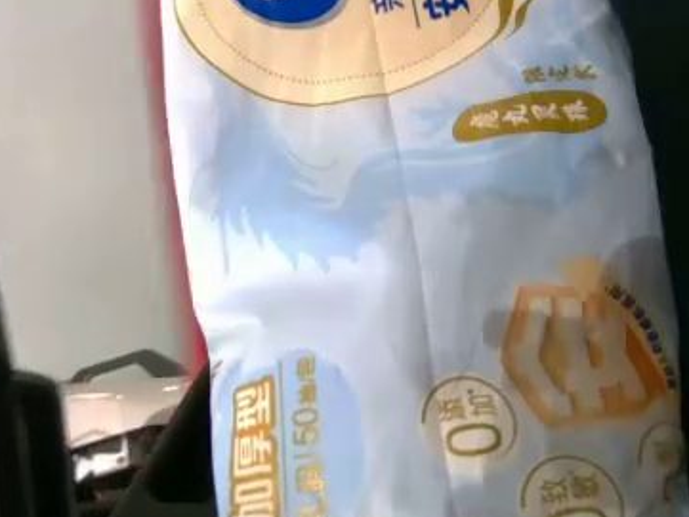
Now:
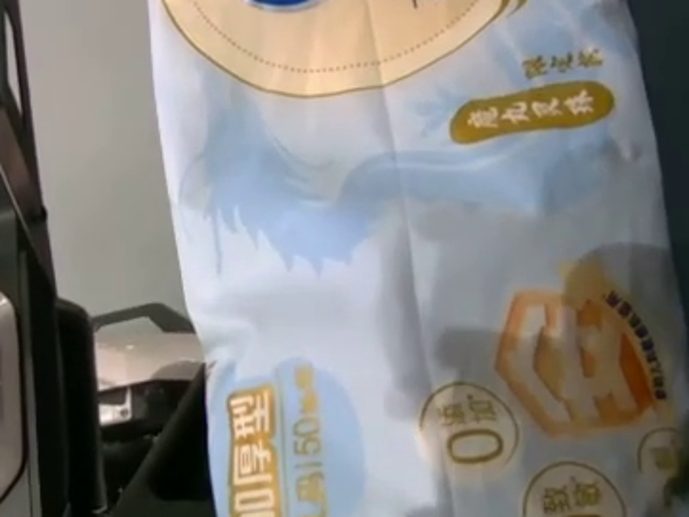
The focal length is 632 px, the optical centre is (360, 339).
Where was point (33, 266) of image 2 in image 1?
out of view
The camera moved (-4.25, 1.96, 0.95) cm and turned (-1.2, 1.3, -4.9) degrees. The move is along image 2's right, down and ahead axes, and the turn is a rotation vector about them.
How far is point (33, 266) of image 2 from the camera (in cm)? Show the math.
Match in image 1: out of view, so can't triangulate
Depth ≈ 35.5 cm
